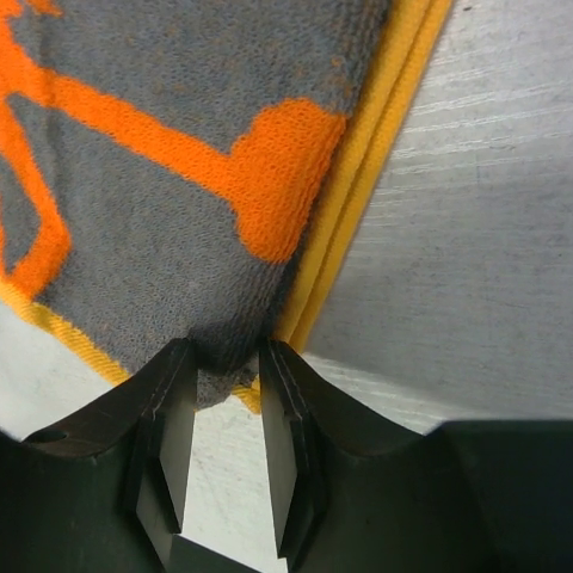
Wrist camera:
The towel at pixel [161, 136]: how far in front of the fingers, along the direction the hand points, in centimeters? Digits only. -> 2.7
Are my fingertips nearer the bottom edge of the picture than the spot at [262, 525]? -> no
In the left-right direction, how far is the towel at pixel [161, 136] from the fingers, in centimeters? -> 1.5 left
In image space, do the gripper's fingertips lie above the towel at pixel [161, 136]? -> no
